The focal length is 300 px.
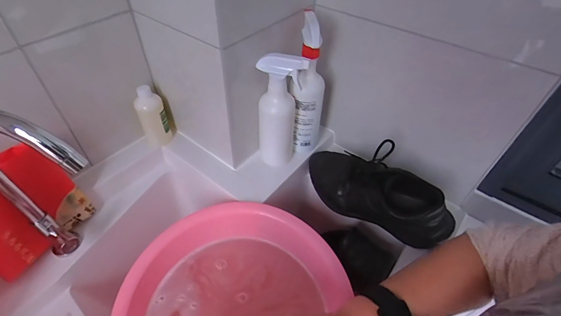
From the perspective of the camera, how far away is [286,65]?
49.1 cm

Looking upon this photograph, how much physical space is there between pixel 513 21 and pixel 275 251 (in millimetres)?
518

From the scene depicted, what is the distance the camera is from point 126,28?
0.547 m

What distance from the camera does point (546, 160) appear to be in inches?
22.38

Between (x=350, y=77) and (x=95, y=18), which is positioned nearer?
(x=95, y=18)

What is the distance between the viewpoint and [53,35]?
535mm

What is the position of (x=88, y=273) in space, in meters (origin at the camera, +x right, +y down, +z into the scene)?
(-0.363, 0.218, 0.561)

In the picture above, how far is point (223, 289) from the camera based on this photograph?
0.532 metres

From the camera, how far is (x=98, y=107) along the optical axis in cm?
62.8

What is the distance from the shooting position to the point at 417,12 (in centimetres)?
45.4

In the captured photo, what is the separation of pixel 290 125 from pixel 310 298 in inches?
12.47

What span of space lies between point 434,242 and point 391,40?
0.360 metres

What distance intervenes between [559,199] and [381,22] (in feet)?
1.538

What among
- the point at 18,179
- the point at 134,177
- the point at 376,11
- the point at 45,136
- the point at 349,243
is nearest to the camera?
the point at 45,136

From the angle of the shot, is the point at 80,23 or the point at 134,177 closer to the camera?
the point at 80,23

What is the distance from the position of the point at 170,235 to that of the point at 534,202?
2.262 feet

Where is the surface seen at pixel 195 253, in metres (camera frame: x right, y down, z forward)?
(-0.162, 0.181, 0.574)

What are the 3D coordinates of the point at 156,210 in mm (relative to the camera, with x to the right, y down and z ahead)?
(-278, 117, 669)

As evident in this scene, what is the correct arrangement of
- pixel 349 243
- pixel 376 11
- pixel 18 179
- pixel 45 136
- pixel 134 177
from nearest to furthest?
pixel 45 136 < pixel 18 179 < pixel 376 11 < pixel 349 243 < pixel 134 177

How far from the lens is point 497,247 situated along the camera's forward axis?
0.357m

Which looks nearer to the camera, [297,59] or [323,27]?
[297,59]

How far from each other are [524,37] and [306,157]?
16.22 inches

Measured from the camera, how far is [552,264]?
28.7cm
